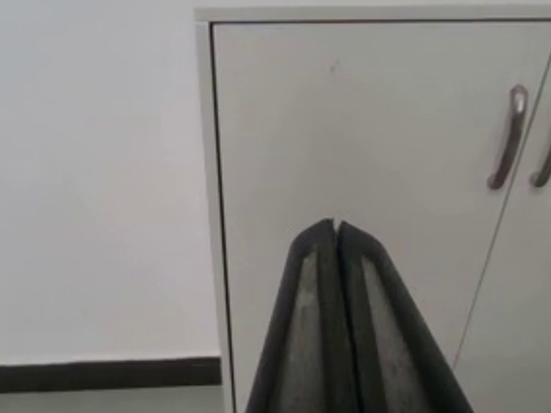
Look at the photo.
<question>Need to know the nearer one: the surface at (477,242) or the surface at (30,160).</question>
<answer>the surface at (477,242)</answer>
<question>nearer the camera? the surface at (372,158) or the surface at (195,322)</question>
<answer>the surface at (372,158)</answer>
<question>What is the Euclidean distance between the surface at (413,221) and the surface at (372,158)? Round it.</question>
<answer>approx. 3 inches</answer>
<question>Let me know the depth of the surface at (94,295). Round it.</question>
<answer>approx. 33 inches</answer>
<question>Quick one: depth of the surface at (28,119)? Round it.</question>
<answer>approx. 27 inches</answer>
